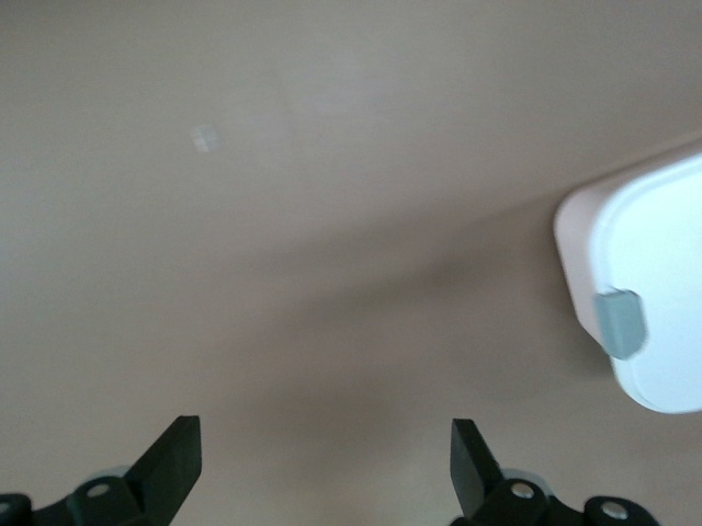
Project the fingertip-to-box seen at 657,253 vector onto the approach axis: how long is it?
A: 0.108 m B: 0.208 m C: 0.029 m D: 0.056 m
B

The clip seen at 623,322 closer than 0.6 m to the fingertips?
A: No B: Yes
B

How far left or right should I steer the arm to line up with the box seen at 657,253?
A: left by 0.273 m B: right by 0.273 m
B

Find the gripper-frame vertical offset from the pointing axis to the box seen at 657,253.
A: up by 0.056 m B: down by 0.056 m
A

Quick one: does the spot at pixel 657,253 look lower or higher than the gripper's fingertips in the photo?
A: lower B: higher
B

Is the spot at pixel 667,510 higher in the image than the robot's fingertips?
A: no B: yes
A

